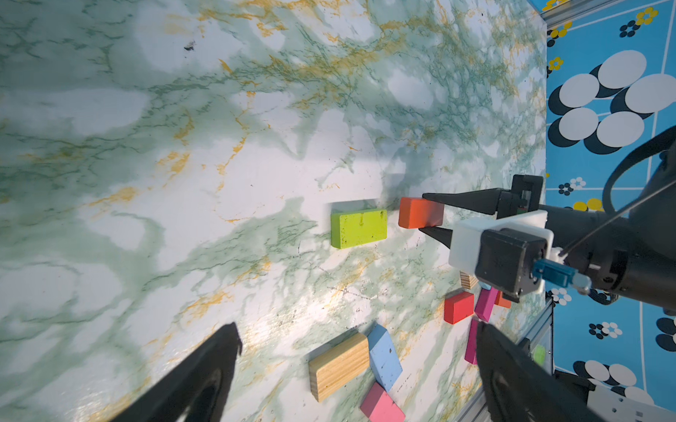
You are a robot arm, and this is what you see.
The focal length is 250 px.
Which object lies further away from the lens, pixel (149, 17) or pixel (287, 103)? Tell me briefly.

The farther one is pixel (287, 103).

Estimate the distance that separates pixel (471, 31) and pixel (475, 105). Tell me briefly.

Best guess: 10.6 cm.

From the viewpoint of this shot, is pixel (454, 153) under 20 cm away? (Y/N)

N

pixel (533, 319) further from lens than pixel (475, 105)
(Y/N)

Y

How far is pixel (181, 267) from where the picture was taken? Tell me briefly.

Maybe 17.1 cm.

